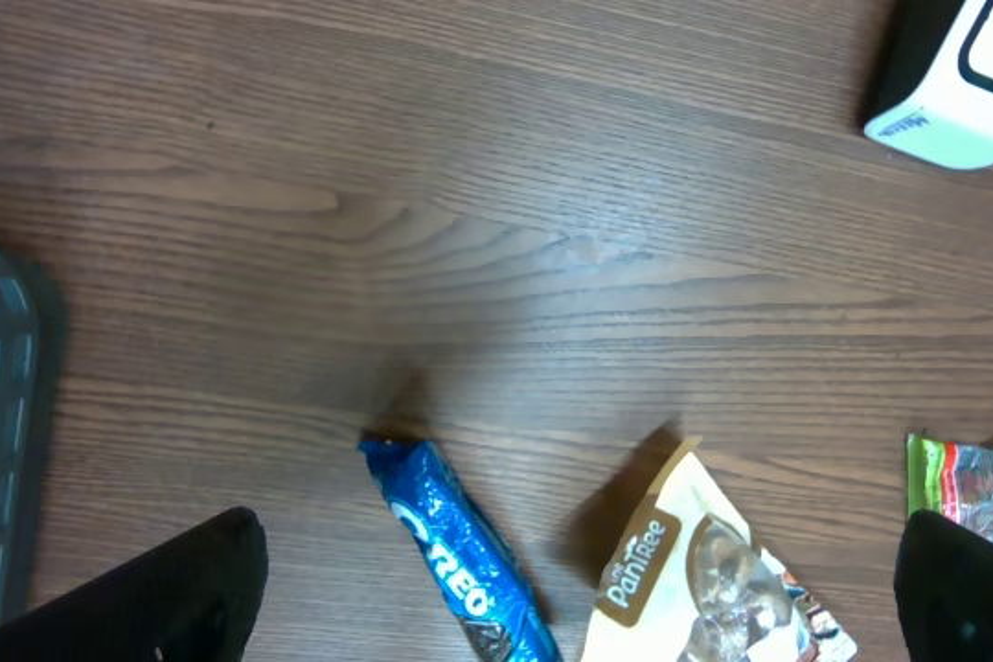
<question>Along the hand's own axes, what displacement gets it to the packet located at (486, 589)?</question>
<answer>Left 48 millimeters, down 207 millimeters, forward 169 millimeters.</answer>
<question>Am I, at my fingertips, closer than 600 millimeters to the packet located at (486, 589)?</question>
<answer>Yes.</answer>
